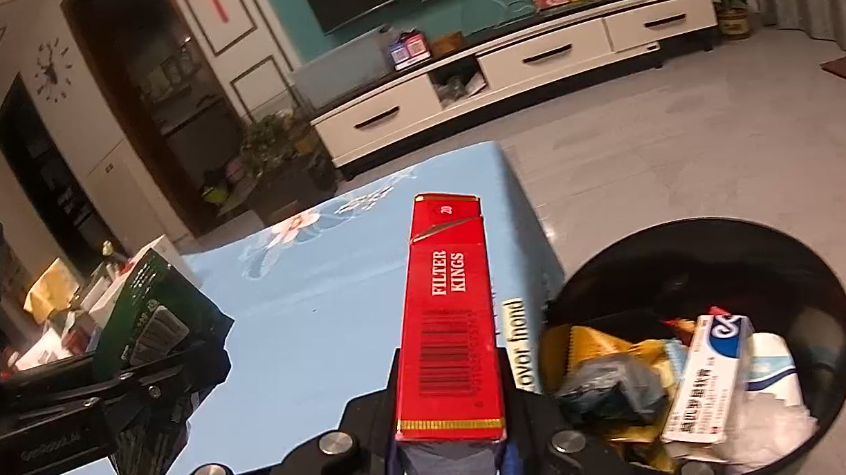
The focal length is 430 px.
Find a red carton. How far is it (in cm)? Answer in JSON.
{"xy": [451, 427], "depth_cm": 8.1}
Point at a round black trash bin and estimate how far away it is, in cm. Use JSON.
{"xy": [666, 271], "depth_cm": 32.9}
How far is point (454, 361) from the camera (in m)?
0.094
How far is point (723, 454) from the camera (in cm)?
20.7
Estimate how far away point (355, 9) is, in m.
1.811
